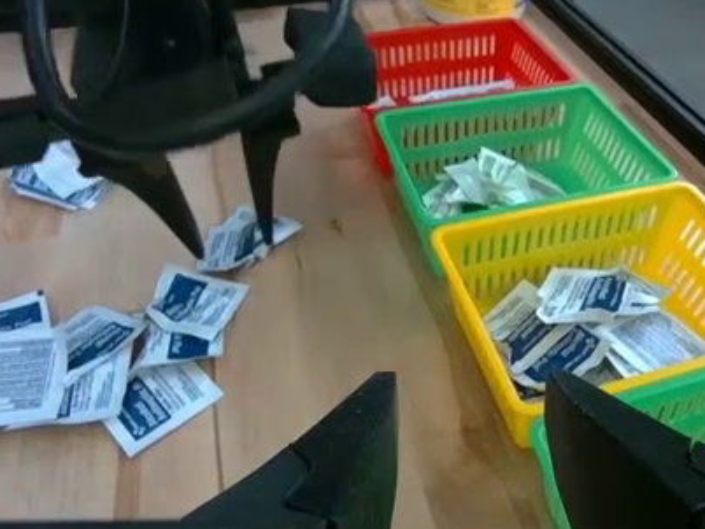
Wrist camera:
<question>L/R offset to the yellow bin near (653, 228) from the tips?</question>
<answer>11.8 cm right.</answer>
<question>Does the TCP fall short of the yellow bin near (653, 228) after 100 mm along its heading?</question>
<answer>Yes.</answer>
